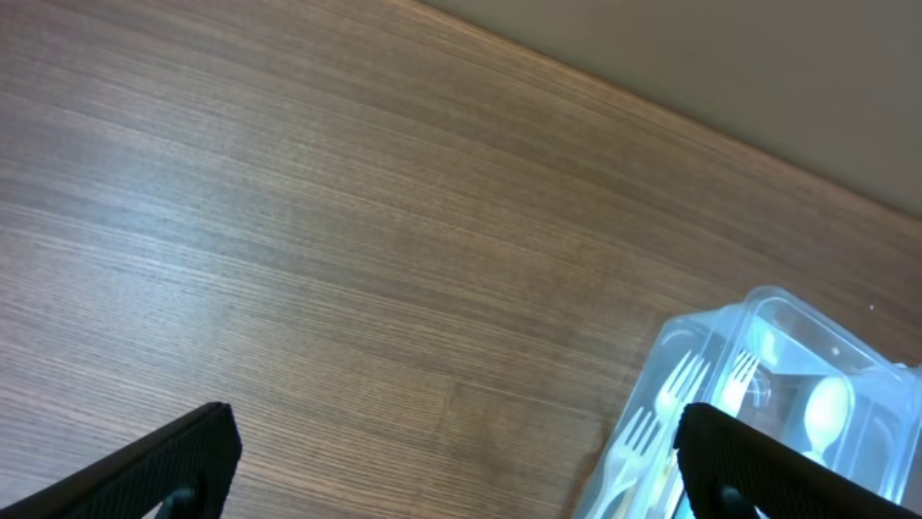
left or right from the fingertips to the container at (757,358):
Right
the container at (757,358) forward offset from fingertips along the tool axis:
0.24 m
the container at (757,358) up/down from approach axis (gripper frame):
Down: 0.17 m
